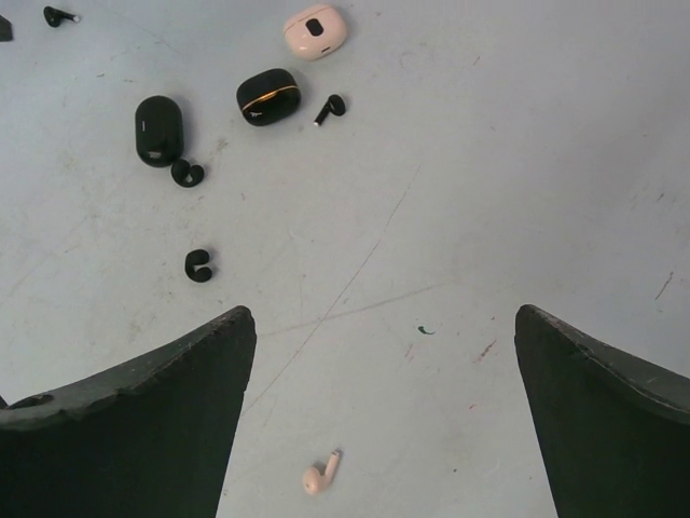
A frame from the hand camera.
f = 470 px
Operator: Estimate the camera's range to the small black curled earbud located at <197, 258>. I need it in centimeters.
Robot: 36.9 cm
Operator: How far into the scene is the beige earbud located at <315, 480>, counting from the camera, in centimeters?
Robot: 31.7 cm
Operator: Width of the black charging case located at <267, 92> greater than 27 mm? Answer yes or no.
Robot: yes
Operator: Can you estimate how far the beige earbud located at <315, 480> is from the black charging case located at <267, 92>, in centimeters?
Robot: 30.4 cm
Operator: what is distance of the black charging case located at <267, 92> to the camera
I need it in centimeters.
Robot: 38.8 cm
